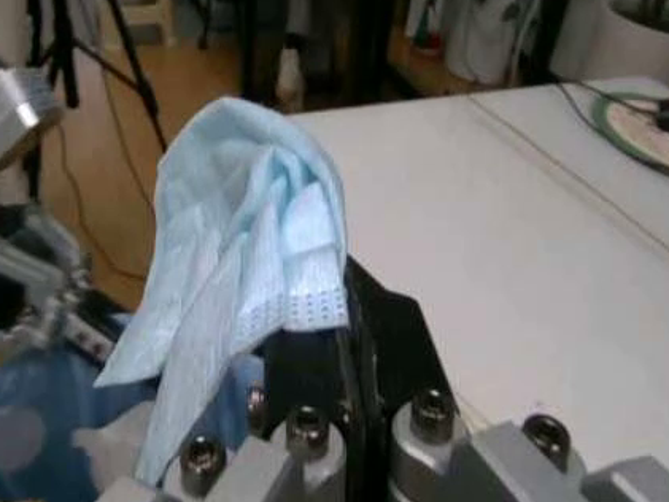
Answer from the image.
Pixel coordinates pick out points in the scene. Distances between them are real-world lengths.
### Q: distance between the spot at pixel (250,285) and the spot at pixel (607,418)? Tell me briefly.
Around 39.8cm, point to point.

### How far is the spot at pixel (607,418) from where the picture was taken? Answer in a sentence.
Its depth is about 42.5cm.

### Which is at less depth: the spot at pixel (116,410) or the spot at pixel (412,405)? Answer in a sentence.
That would be the spot at pixel (412,405).

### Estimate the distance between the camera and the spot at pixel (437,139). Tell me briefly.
69.0cm.

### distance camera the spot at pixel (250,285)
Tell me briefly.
Approximately 11.8cm.

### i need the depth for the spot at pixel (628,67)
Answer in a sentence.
The spot at pixel (628,67) sits about 219.9cm away.

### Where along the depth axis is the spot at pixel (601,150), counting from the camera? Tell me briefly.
Roughly 73.5cm from the viewpoint.

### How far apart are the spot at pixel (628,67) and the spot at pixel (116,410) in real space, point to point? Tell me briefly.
Estimated: 238.1cm.

